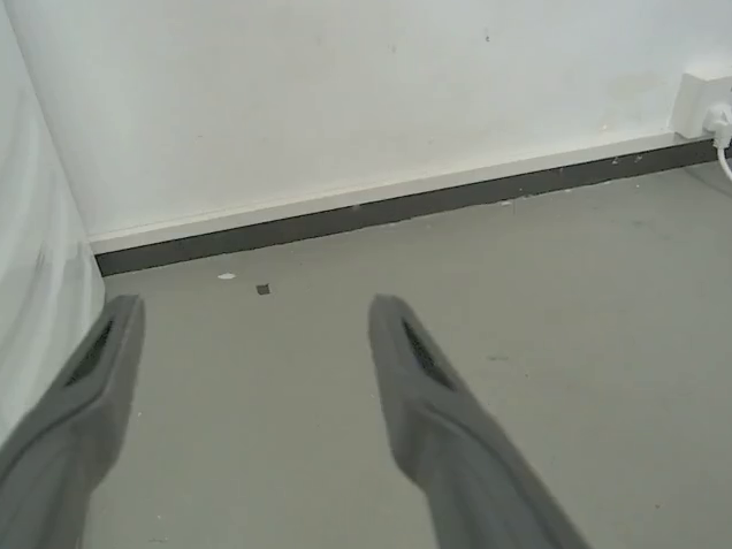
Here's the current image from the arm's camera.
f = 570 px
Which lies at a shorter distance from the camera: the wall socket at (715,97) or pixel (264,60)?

pixel (264,60)

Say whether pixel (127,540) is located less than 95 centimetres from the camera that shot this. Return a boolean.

True

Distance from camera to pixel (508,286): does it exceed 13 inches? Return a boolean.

True

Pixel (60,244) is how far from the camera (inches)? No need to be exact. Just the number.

23

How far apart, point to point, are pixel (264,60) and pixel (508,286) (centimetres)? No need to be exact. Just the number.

42

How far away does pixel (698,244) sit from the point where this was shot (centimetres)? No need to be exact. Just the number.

84

